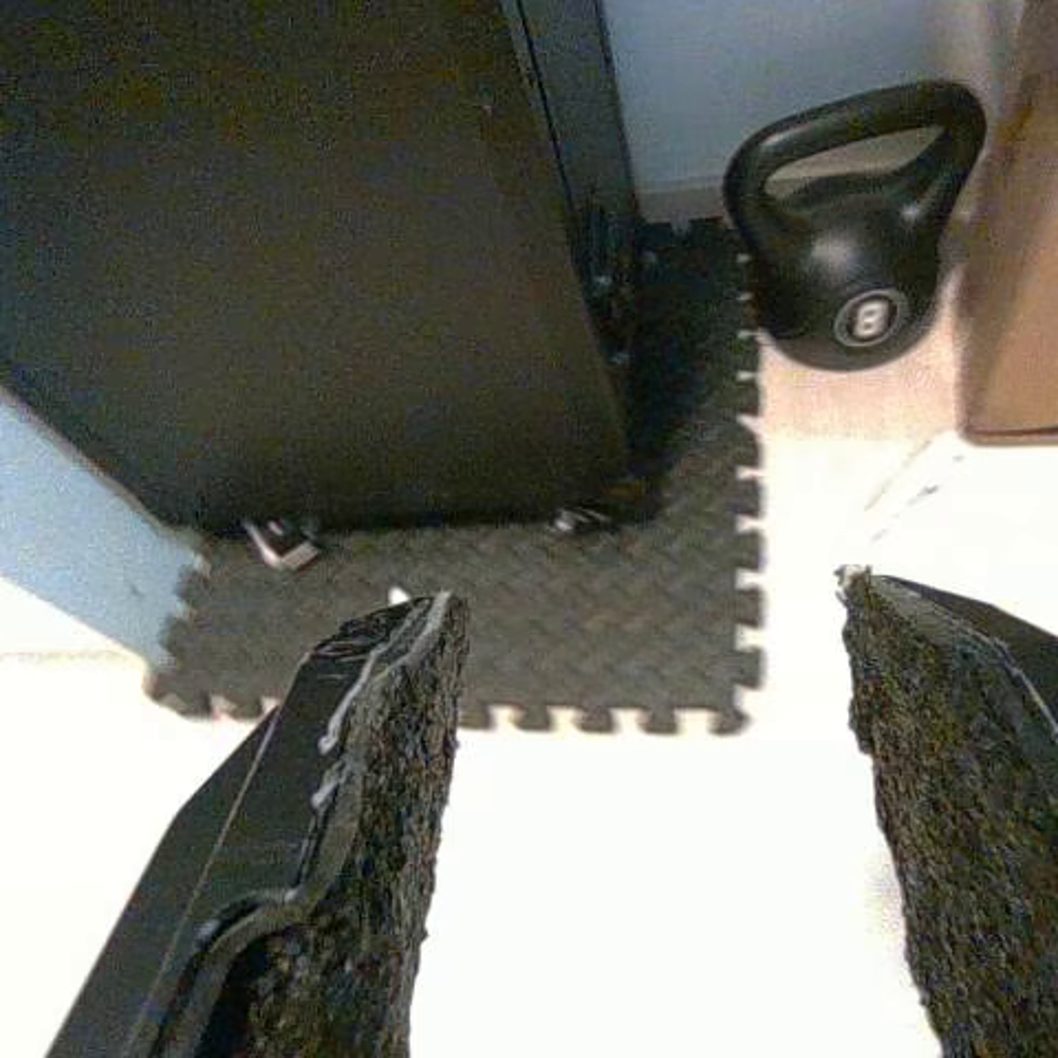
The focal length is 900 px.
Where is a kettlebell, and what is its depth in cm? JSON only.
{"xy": [856, 221], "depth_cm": 79.6}
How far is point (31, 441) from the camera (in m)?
0.70
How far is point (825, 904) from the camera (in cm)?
64.5
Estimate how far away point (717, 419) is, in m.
0.83
